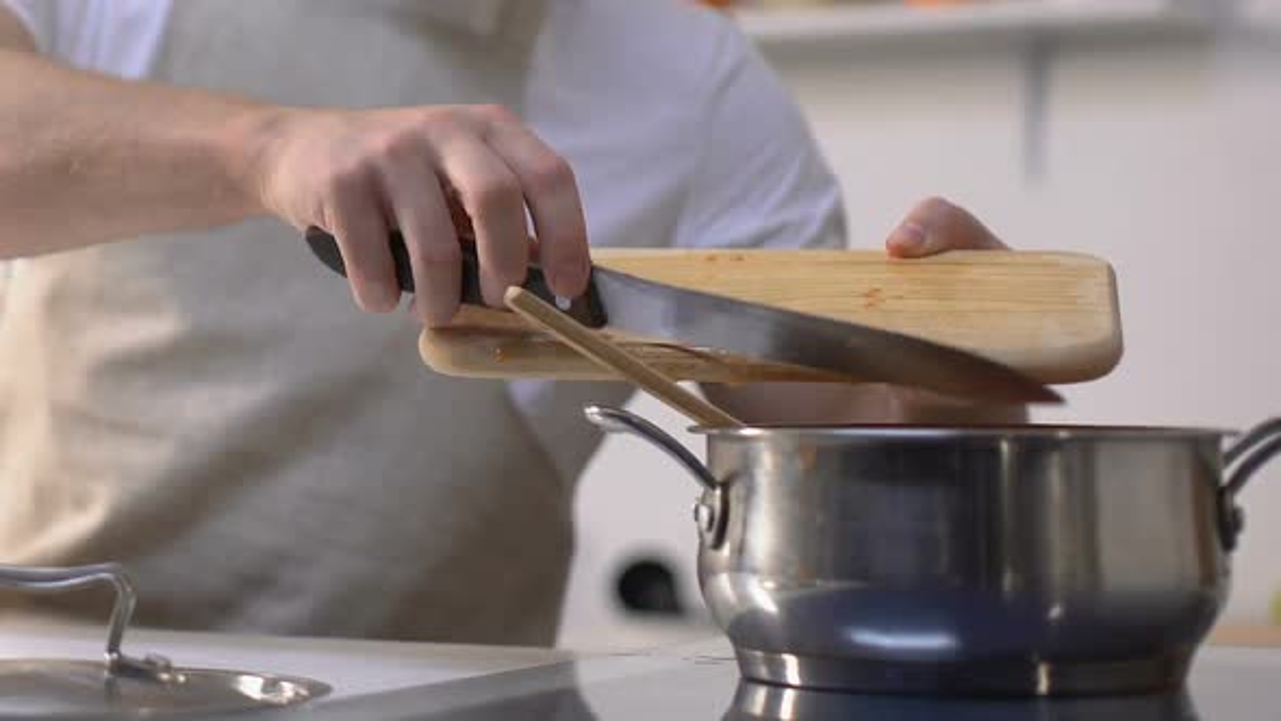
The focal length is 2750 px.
(1) How far away does the pot rim at 967,433 sit from the point where this was shot? Answer in mm. Tell me briefly.
Solution: Measured from the camera, the pot rim at 967,433 is 1101 mm away.
(2) How far apart, point to point, are point 821,591 and the pot rim at 967,433? Answer in mm. Tell me briefly.
Solution: The pot rim at 967,433 lies at a distance from point 821,591 of about 90 mm.
(3) Could you check if point 821,591 is closer to the camera than 3000 mm?
Solution: Yes.
(4) Where along the depth axis is point 1091,544, counting from the camera? Answer in mm. Tell me briefly.
Solution: The camera sees point 1091,544 at a depth of 1111 mm.
